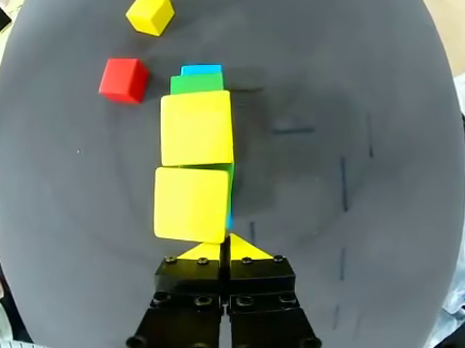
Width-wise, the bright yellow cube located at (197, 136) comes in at 2.9 cm.
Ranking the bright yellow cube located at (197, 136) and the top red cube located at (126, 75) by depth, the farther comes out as the top red cube.
